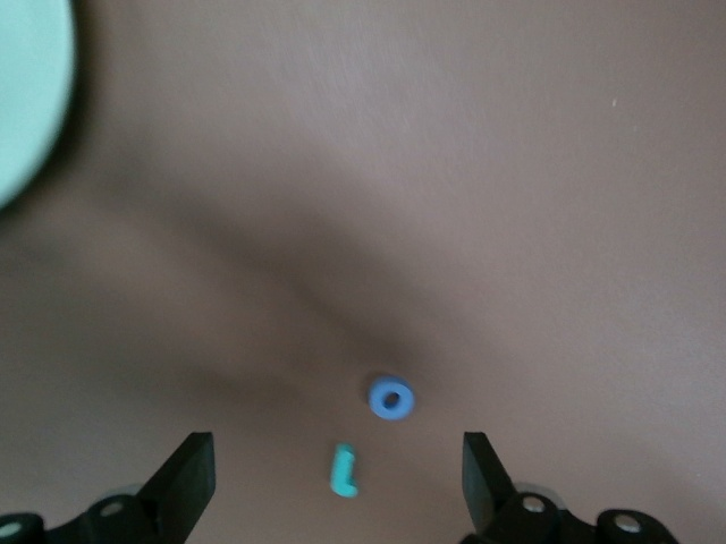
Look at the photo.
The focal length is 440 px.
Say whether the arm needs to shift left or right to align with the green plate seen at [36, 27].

Left.

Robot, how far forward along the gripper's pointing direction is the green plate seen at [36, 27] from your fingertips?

1.5 inches.

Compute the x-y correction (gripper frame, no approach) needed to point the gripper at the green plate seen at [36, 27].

5.2 inches to the left, then 6.6 inches up.

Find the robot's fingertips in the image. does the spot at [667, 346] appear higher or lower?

Higher.

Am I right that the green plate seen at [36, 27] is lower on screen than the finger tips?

No.

